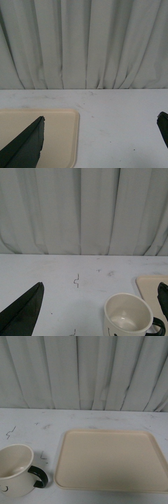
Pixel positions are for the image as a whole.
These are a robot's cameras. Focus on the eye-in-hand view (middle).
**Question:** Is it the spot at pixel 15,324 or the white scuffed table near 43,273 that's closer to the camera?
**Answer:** Going with the spot at pixel 15,324.

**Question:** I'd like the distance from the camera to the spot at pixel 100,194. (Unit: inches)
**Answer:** Depth: 18 inches.

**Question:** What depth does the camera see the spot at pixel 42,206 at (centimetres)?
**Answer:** It's 47 centimetres away.

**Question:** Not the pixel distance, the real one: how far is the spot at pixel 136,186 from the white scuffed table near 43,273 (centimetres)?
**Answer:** Approximately 42 centimetres.

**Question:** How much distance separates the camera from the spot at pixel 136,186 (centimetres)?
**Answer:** Close to 43 centimetres.

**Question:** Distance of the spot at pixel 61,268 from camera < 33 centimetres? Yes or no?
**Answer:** no

